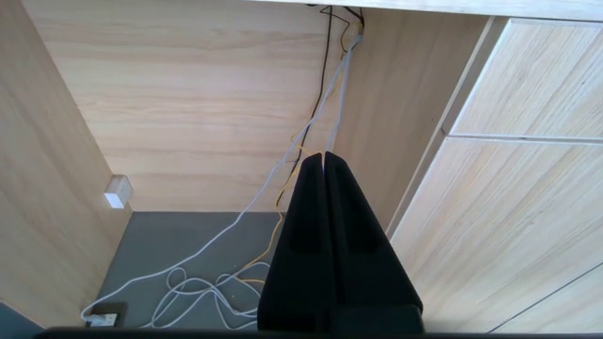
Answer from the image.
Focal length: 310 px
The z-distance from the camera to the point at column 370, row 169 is 57.1 centimetres.
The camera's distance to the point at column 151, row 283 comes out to 97.8 centimetres.
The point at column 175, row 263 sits 102.1 centimetres from the camera.
